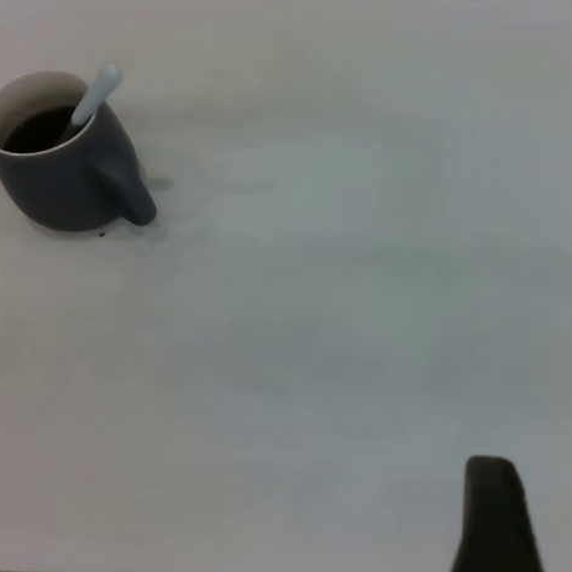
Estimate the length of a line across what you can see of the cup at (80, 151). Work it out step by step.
Physical size ≈ 9.3 cm
Edges: (7, 188), (124, 130)
Size in the image = √((124 − 7)² + (188 − 130)²) = 131 px
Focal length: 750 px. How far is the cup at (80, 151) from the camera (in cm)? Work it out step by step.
Depth = focal length × physical size / size in the image = 750 × 9.3 / 131 = 53.2 cm
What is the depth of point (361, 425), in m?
0.498
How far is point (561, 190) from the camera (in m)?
0.593
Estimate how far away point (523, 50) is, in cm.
67.1
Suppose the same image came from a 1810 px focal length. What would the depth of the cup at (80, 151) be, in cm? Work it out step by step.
Depth = focal length × physical size / size in the image = 1810 × 9.3 / 131 = 128.5 cm
